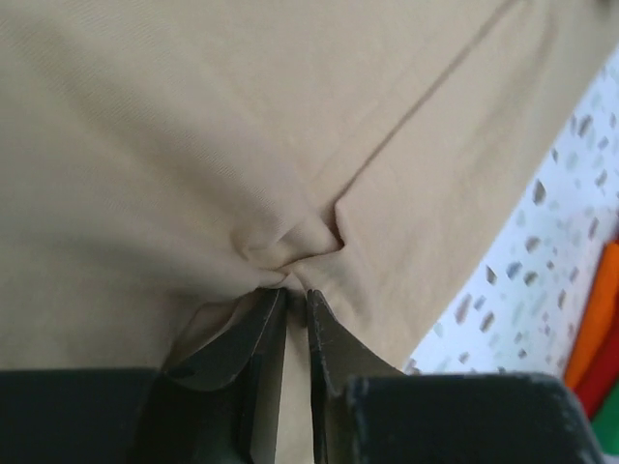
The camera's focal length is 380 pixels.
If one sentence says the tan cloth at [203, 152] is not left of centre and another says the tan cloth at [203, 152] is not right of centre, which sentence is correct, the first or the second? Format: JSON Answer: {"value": "the second"}
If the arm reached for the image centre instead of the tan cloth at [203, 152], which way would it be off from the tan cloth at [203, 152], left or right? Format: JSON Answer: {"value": "right"}
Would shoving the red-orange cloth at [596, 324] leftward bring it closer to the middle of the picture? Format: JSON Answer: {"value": "yes"}
